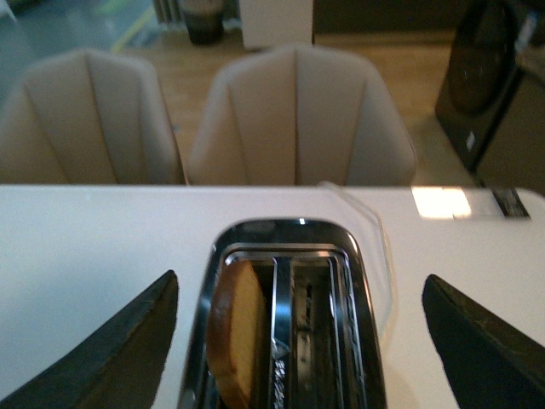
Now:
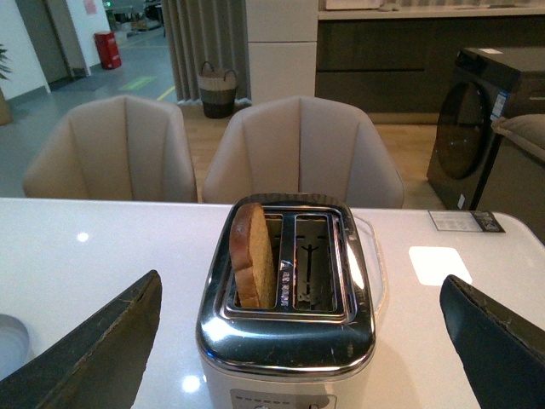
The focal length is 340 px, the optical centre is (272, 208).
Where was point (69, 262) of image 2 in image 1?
[43, 272]
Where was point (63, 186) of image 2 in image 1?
[31, 163]
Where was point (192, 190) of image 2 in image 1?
[175, 164]
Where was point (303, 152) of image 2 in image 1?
[300, 116]
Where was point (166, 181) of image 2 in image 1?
[146, 153]
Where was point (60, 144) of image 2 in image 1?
[19, 115]
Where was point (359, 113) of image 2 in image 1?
[366, 67]
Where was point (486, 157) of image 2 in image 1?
[504, 91]
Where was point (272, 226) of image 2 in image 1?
[263, 272]
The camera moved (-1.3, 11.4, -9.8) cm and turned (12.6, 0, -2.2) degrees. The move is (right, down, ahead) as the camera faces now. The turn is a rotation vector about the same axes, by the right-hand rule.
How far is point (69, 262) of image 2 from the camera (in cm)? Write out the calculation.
Same point in image 1: (43, 272)
Lens distortion: small
Corrected for the turn = (43, 272) rotated by (-12.6, 0, 2.2) degrees = (24, 344)
Disparity in y = 344 - 262 = 82 px
Pixels from centre = 344 - 208 = 136 px
Depth = (focal length * move down - pixels from centre * move ahead) / disparity = (340 * 11.4 - 136 * (-9.8)) / 82 = (3876 - (-1332.8)) / 82 = 5208.8 / 82 = 63.5 cm
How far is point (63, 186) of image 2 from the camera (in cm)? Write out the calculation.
Same point in image 1: (31, 163)
Lens distortion: small
Corrected for the turn = (31, 163) rotated by (-12.6, 0, 2.2) degrees = (33, 229)
Disparity in y = 229 - 186 = 43 px
Pixels from centre = 229 - 208 = 21 px
Depth = (focal length * move down - pixels from centre * move ahead) / disparity = (340 * 11.4 - 21 * (-9.8)) / 43 = (3876 - (-205.8)) / 43 = 4081.8 / 43 = 94.9 cm
